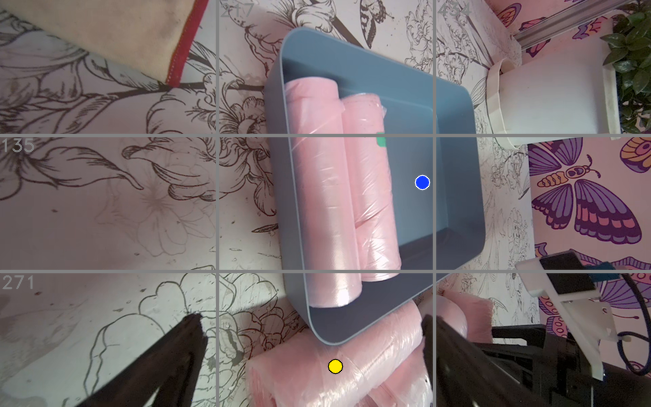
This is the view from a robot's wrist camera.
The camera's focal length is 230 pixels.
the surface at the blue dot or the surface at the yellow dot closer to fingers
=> the surface at the yellow dot
